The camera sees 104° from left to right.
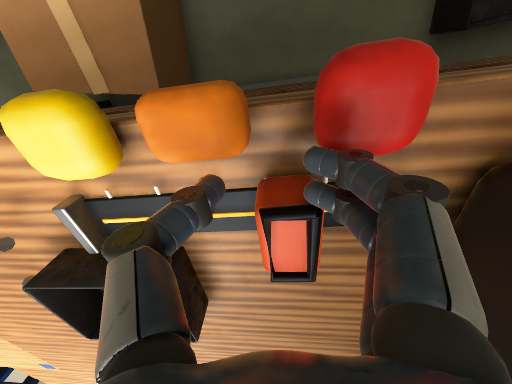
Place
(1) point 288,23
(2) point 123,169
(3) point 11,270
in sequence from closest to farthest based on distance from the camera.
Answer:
(2) point 123,169 → (3) point 11,270 → (1) point 288,23

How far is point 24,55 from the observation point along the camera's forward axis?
2.042 ft

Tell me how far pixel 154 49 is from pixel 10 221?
590 millimetres

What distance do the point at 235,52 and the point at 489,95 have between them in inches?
35.77

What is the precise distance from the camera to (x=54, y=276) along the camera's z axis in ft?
0.781

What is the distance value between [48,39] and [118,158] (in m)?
0.782

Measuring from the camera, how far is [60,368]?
61.8 centimetres

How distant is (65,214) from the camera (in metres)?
0.206

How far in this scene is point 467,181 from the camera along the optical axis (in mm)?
185

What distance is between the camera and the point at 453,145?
0.168m

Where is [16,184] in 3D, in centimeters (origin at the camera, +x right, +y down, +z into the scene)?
(-26.9, -0.8, 22.4)

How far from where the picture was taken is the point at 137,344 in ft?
0.156

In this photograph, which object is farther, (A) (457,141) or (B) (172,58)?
(B) (172,58)

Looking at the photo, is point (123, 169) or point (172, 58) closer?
point (123, 169)

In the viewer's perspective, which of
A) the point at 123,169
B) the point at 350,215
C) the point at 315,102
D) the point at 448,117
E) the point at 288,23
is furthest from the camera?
the point at 288,23

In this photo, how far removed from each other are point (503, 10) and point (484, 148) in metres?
1.081

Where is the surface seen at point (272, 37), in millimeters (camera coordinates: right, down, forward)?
(67, -626, 809)

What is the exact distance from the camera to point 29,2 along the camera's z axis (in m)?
0.550

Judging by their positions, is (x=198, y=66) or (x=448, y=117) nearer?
(x=448, y=117)

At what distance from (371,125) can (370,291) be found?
0.307 ft

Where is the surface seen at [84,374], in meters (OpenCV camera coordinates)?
(-0.548, 0.583, 0.637)

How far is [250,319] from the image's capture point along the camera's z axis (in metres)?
0.360

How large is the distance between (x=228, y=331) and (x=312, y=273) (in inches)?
12.46
